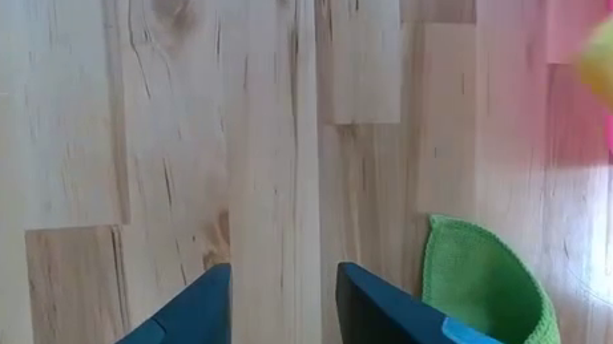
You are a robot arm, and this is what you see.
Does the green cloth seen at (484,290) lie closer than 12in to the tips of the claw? Yes.
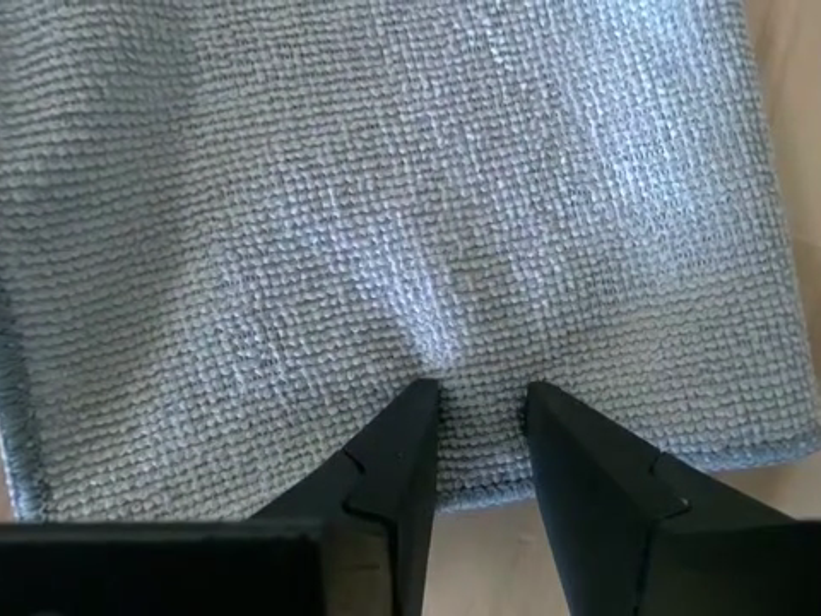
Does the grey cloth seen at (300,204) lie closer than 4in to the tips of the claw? Yes.
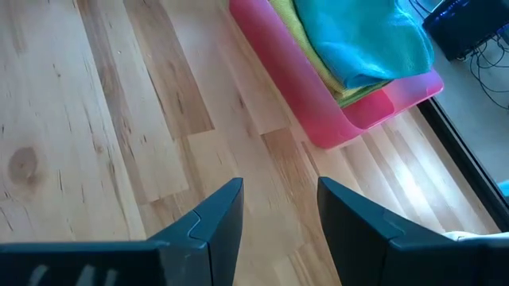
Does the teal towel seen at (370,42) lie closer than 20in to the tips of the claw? Yes.
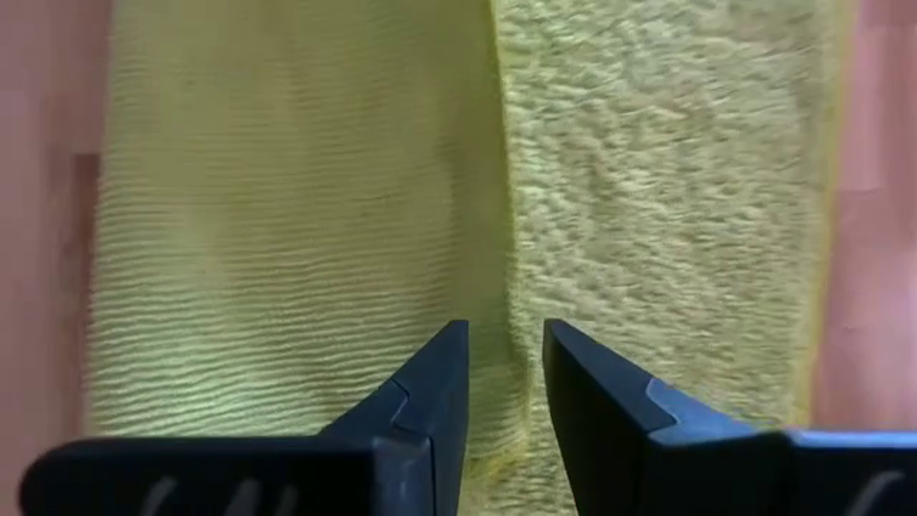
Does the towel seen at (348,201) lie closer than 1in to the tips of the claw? No.
